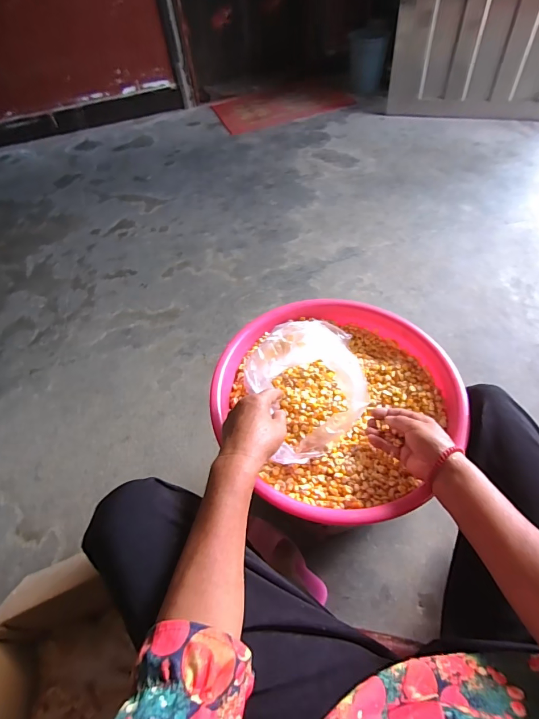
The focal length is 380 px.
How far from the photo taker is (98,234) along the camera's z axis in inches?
59.92

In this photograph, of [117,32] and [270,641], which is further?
[117,32]

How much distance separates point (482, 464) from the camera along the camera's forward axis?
0.47 m

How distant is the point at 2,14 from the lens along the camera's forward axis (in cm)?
173.9

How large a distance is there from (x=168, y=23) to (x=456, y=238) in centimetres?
182.1

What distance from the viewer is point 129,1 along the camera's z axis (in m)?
1.79

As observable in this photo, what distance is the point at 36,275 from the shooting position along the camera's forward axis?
142.5 cm

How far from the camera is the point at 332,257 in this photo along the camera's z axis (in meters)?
1.32

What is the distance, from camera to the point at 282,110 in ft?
6.81

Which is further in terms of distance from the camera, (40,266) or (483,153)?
(483,153)

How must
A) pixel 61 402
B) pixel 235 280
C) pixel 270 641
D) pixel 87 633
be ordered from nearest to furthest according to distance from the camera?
pixel 270 641 < pixel 87 633 < pixel 61 402 < pixel 235 280

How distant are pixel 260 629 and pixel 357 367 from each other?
1.067 feet

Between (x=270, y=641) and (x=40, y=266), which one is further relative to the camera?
(x=40, y=266)

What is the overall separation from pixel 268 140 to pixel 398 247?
3.156 ft

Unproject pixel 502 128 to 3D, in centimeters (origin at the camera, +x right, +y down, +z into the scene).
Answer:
(106.7, -105.9, 173.0)

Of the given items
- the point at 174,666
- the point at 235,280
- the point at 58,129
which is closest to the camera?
the point at 174,666

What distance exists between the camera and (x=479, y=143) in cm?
169.5

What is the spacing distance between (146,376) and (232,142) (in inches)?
54.98

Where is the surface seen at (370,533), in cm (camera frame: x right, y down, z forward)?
(21.0, 36.1, 78.3)

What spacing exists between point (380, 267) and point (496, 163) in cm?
84.4

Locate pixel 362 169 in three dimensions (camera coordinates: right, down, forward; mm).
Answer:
(418, -854, 1696)

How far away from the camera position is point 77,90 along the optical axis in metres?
2.00

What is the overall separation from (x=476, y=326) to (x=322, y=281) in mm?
479
